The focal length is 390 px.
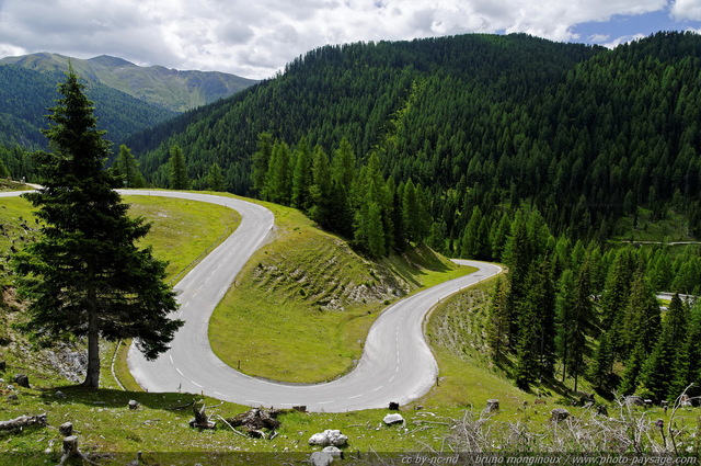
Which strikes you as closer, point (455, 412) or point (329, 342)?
point (455, 412)

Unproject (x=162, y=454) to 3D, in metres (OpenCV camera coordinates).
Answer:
(-6.25, 7.37, 12.84)

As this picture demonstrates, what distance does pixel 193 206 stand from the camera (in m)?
77.6

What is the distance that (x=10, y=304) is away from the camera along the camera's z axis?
27.8 meters

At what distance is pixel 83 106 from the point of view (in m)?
20.2

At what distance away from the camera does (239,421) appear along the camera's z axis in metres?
17.8

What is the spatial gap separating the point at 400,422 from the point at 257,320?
28554 mm

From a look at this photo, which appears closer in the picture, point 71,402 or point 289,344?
point 71,402

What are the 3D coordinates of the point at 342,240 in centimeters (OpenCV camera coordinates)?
(-154, 143, 7206)

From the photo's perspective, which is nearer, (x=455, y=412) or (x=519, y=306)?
(x=455, y=412)

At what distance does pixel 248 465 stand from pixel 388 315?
44710 millimetres

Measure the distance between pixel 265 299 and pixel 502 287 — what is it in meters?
36.0

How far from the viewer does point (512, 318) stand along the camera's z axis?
61.0 meters

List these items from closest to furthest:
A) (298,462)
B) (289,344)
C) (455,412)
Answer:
(298,462) < (455,412) < (289,344)

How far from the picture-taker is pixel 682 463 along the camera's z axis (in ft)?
24.4

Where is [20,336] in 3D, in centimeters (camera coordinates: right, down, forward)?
(-2134, 665, 2491)

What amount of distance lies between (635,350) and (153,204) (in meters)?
81.2

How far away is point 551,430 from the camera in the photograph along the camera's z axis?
31.4ft

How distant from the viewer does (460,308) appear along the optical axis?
2552 inches

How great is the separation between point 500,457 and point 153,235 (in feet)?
209

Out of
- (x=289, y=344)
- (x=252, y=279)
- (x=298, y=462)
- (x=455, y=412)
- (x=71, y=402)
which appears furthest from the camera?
(x=252, y=279)

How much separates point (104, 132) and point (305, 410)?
19.1 meters

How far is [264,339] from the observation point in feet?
134
